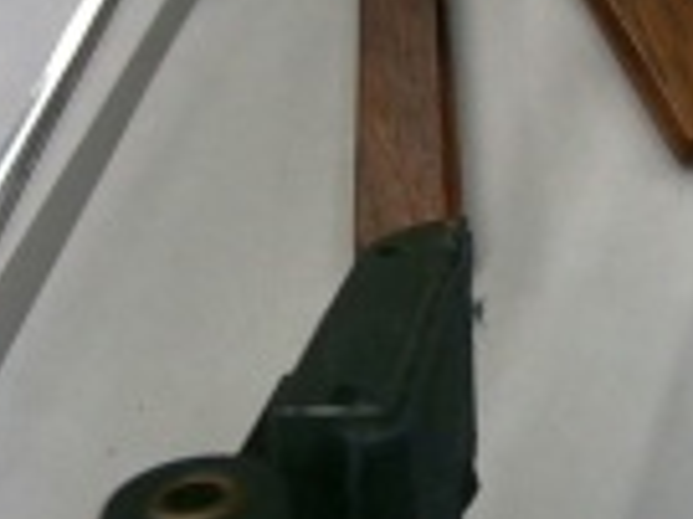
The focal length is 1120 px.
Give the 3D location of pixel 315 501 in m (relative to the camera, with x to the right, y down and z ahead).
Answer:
(-0.002, 0.015, 0.074)

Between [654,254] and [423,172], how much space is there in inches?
1.46

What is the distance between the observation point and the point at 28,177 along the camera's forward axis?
7.68 inches

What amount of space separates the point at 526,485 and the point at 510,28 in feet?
0.249

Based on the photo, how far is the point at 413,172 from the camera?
0.550 feet

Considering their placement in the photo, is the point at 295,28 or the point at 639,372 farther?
the point at 295,28

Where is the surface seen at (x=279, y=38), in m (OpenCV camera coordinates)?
(-0.010, -0.037, 0.194)

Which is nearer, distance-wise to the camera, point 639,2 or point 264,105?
point 639,2

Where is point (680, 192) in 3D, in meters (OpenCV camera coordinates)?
(0.052, -0.010, 0.167)

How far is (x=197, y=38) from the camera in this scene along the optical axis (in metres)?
0.198

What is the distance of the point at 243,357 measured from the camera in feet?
0.575

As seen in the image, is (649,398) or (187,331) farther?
(187,331)

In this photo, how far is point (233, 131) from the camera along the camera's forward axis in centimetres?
19.0

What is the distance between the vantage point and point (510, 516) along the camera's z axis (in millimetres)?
157

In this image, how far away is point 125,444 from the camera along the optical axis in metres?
0.175

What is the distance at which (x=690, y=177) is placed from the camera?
16.8cm

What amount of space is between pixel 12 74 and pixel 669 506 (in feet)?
0.428

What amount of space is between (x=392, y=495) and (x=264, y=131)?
122 millimetres

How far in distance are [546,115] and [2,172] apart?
0.089m

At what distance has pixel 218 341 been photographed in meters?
0.177

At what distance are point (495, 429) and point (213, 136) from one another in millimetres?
68
